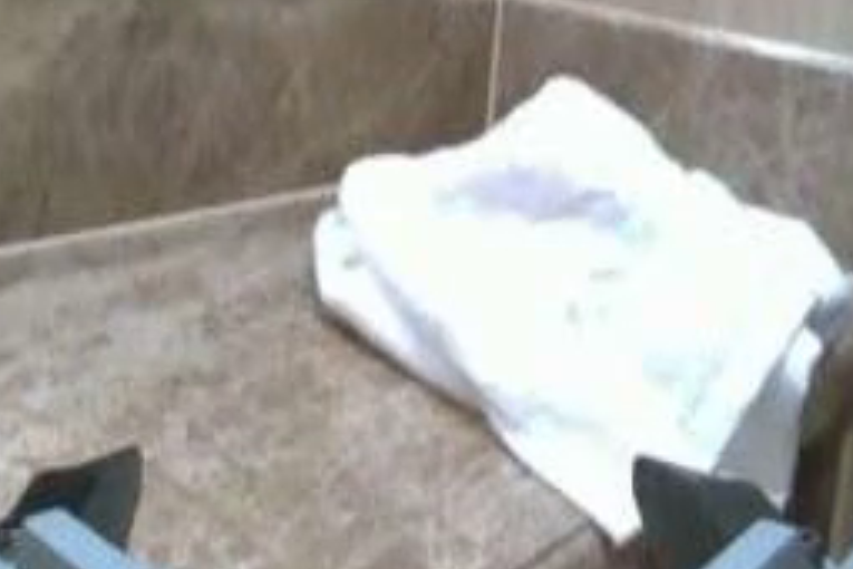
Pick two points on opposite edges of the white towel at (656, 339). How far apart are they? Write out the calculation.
True span ≈ 21.2 cm
Edges: (425, 154), (795, 451)
Span in the image = √((795 - 425)² + (451 - 154)²) = 474 px
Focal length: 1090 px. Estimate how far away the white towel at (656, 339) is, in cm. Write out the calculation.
Distance from the camera = focal length × true span / span in the image = 1090 × 21.2 / 474 = 48.8 cm
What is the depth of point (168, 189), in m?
0.695
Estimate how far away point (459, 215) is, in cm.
54.9
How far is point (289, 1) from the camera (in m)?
0.764
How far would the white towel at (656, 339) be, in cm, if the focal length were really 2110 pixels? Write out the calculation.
Distance from the camera = focal length × true span / span in the image = 2110 × 21.2 / 474 = 94.4 cm
